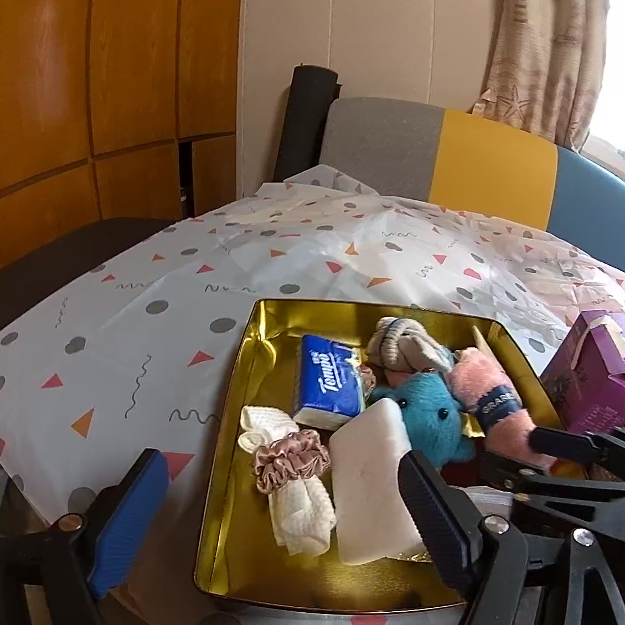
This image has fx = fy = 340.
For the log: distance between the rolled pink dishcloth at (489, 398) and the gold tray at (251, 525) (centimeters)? around 19.8 cm
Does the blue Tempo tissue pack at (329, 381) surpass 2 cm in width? yes
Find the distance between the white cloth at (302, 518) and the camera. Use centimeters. around 19.4 cm
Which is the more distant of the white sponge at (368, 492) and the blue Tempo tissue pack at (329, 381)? the blue Tempo tissue pack
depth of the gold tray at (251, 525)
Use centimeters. around 21.1 cm
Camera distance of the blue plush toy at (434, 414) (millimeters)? around 212 mm
